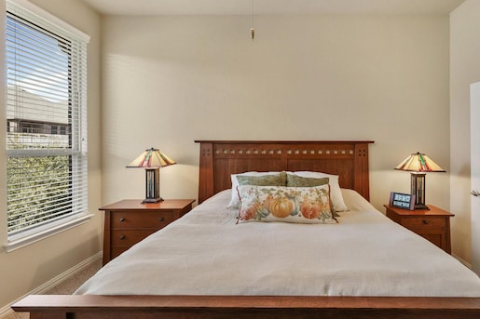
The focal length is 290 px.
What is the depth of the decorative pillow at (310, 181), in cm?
267.2
